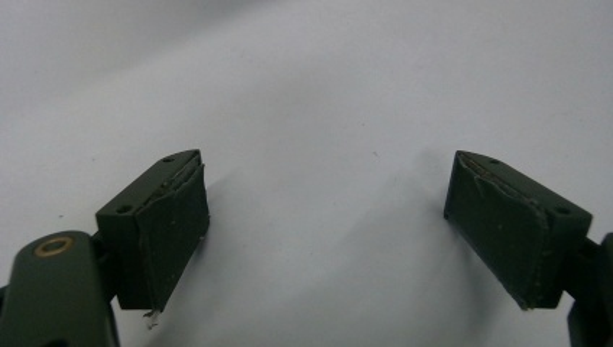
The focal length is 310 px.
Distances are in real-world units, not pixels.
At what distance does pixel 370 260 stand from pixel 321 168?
3.5 cm

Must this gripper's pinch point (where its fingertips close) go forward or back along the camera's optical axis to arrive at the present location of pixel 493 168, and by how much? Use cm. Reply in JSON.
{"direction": "back", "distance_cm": 2.8}

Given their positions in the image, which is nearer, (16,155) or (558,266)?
(558,266)

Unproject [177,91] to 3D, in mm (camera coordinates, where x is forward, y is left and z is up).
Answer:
(124, 51, 32)

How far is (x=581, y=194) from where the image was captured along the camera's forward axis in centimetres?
10.9

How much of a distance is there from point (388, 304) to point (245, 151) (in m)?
0.069

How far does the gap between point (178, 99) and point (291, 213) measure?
0.212ft

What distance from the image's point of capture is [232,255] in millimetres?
97

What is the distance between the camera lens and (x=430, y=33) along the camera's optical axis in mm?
141

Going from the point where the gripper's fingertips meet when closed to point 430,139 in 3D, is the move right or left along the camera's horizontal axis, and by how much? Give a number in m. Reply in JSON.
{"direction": "right", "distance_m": 0.041}

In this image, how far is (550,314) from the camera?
89 mm

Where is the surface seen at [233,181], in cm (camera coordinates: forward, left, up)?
(10.8, 2.5, -0.3)

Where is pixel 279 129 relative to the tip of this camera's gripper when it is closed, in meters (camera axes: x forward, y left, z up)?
(0.010, 0.015, 0.012)

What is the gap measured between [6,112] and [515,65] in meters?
0.206

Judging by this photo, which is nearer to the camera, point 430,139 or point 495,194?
point 495,194

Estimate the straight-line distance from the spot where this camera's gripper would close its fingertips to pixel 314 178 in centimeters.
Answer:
0.7

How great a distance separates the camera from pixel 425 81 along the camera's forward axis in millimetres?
129

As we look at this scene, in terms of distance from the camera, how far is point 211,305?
0.298ft

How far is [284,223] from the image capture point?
0.334ft

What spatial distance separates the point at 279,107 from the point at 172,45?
5.7cm

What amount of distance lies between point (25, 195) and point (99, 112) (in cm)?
3.7

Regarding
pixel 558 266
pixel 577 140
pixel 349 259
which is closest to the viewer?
pixel 558 266

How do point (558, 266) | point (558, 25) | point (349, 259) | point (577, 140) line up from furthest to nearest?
1. point (558, 25)
2. point (577, 140)
3. point (349, 259)
4. point (558, 266)

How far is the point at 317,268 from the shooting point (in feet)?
0.316

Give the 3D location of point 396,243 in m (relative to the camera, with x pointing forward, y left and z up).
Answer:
(0.100, -0.029, -0.022)

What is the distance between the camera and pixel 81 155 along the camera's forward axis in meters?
0.111

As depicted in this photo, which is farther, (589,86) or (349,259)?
(589,86)
